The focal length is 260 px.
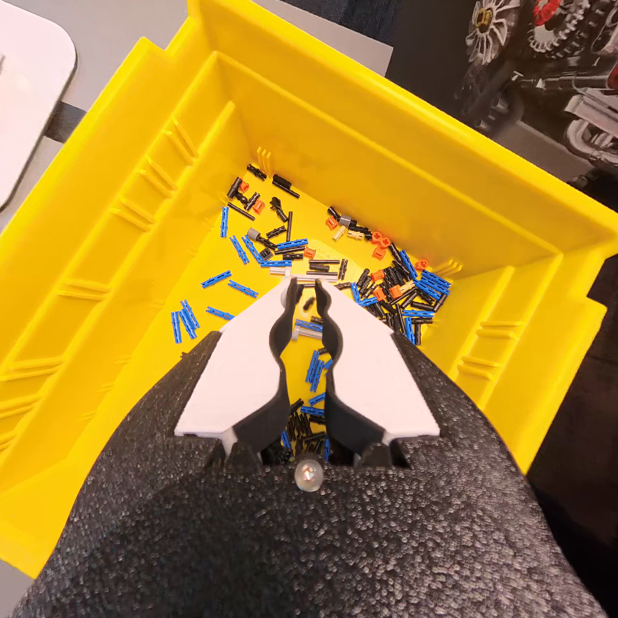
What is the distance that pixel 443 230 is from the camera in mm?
157

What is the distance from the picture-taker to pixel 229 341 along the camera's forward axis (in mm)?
92

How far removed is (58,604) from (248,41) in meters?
0.18

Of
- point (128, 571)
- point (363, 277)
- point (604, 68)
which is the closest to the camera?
point (128, 571)

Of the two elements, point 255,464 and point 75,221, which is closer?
point 255,464

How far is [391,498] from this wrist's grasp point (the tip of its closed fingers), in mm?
116

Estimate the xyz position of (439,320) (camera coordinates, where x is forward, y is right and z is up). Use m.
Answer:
(0.190, 0.096, -0.009)

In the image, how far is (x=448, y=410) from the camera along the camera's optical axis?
6.9 cm

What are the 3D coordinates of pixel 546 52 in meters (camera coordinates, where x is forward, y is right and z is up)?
(0.115, 0.105, 0.114)

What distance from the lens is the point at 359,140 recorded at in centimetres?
13.1

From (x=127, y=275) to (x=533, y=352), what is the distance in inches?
8.34

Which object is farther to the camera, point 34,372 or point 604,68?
point 34,372

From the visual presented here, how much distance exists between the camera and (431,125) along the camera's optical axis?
4.18 inches

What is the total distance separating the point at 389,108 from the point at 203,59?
9.5cm

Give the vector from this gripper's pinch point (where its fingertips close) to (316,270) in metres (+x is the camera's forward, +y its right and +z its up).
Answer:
(0.045, 0.005, 0.015)

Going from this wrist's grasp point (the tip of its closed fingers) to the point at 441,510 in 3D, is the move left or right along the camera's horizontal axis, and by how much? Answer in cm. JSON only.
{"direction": "right", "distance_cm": 2.4}

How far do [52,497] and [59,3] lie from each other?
0.37 meters

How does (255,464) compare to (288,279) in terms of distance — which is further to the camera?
(288,279)

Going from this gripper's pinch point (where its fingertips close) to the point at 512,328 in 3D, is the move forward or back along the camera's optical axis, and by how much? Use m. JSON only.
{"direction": "back", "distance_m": 0.022}

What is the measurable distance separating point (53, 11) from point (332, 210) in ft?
0.91

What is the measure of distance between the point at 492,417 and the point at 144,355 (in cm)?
22.0

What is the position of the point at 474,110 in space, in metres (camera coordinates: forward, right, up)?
(0.156, 0.100, 0.120)

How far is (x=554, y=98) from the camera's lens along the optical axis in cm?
12.4

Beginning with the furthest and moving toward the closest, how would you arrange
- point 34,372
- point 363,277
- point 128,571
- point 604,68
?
point 363,277, point 34,372, point 604,68, point 128,571

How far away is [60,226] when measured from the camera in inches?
4.33

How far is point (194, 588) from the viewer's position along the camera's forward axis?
3.9 centimetres

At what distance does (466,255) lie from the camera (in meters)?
0.17
